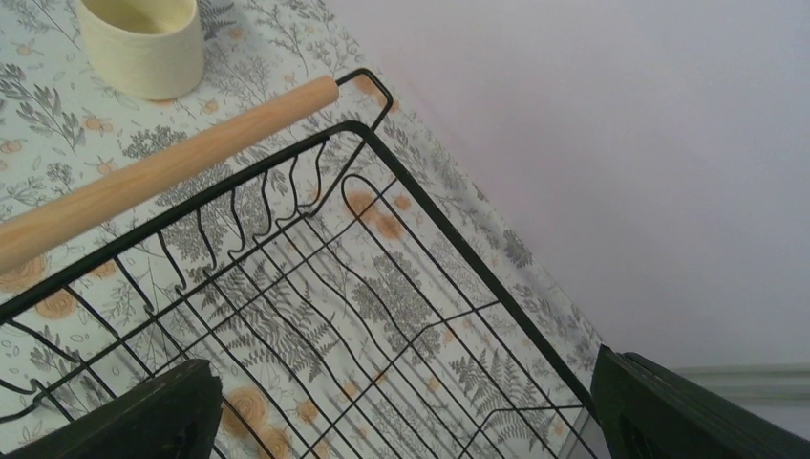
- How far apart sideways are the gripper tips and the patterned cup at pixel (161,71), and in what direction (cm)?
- 24.1 cm to the left.
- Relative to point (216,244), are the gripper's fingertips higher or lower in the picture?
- Lower.
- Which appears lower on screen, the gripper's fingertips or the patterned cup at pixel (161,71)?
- The gripper's fingertips.
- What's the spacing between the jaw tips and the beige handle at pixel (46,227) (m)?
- ~0.182 m.
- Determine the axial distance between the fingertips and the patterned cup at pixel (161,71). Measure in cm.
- ~33.1 cm.
